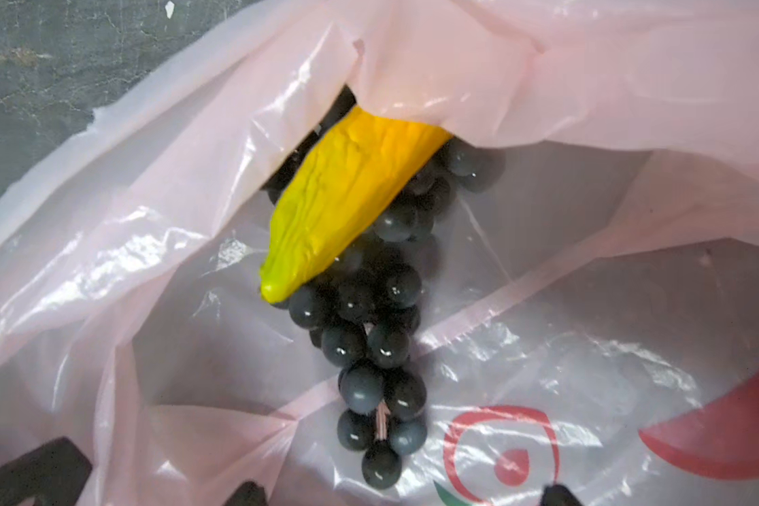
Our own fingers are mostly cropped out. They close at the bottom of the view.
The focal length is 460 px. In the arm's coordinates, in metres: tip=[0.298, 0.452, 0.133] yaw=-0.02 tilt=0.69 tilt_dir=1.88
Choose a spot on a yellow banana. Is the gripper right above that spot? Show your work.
Yellow banana: pixel (371, 153)
Where the gripper would land: (467, 407)
Gap right in the picture ≈ -0.014 m
Gap up in the picture ≈ 0.080 m
Picture right, in the arm's axes = (cos(yaw), sin(yaw)) = (cos(-0.02), sin(-0.02)) = (1.000, -0.020)
Picture up, in the arm's axes = (-sin(yaw), cos(yaw)) = (0.020, 1.000)
Move = gap right × picture right + gap up × picture up = -0.014 × (1.000, -0.020) + 0.080 × (0.020, 1.000) = (-0.012, 0.080) m
Goal = tip + move = (0.298, 0.452) + (-0.012, 0.080) = (0.286, 0.532) m
Length of the move = √((-0.012)² + 0.080²) = 0.081 m
Lined up (within 0.02 m)? 0.081 ≥ 0.02, so no
